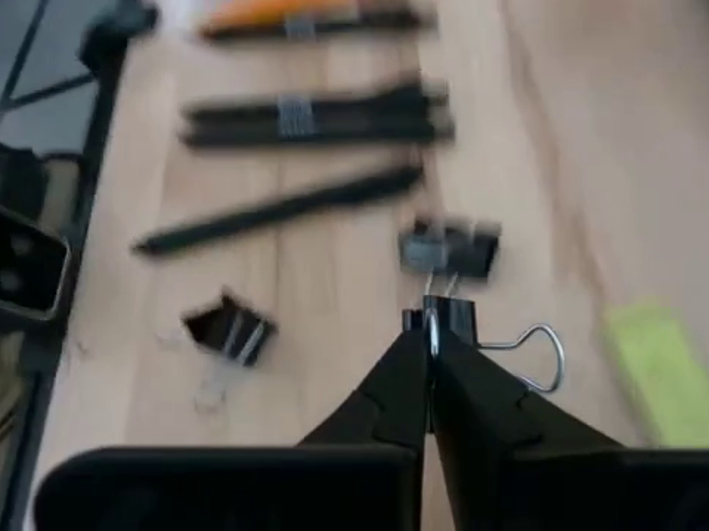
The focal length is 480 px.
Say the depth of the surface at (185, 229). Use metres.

It's 0.219 m away.

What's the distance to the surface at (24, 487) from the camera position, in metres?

Roughly 0.200 m.

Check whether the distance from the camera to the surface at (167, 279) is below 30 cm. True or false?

true

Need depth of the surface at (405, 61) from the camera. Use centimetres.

It's about 22.7 cm away.

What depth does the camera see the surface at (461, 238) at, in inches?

6.6 in from the camera.

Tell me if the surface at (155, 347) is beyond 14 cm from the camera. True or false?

true

